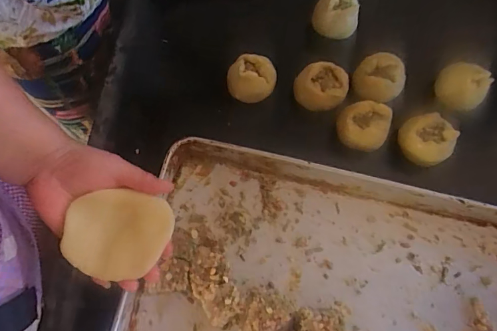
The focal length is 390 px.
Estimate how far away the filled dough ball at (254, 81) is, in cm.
59.7
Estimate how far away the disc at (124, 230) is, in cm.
38.6
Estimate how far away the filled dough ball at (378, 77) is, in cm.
60.4
